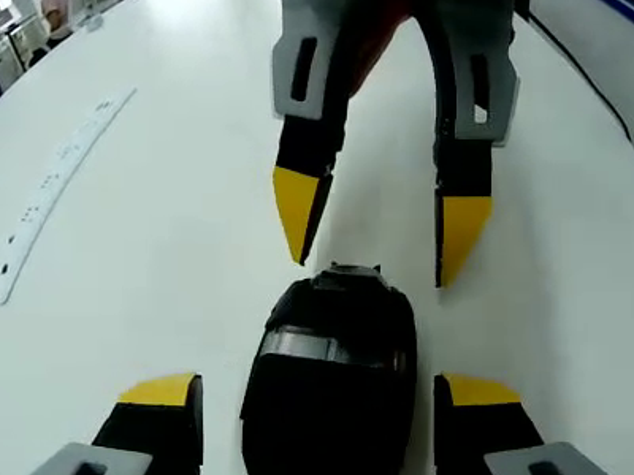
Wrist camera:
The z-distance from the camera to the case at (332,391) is 7.3 centimetres.
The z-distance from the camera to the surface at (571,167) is 21.6 centimetres.
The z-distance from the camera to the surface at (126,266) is 20.2 centimetres.
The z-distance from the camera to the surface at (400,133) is 25.0 centimetres.
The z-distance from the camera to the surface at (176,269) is 19.7 centimetres.
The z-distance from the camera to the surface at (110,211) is 23.2 centimetres.
